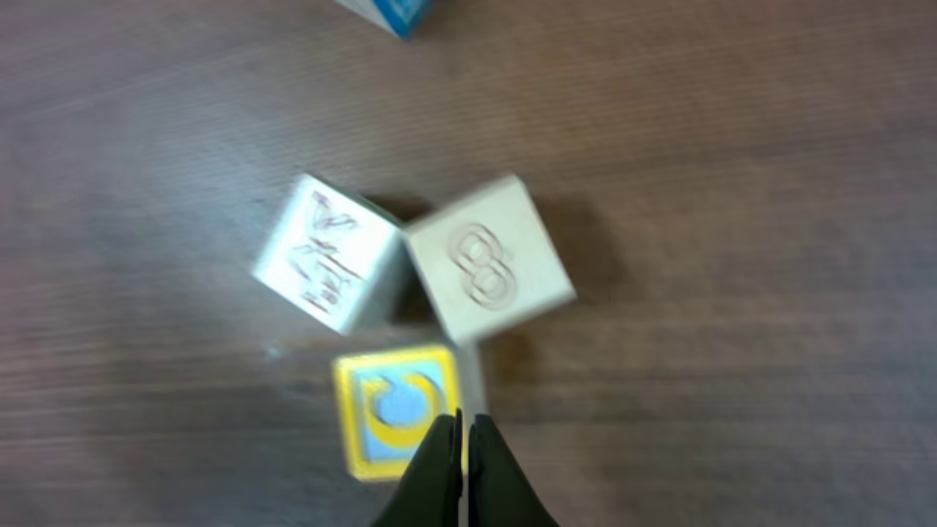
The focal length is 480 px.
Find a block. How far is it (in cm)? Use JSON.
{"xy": [483, 253], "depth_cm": 10.8}
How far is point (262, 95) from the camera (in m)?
0.155
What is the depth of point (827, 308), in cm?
12.0
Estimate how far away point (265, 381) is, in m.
0.152
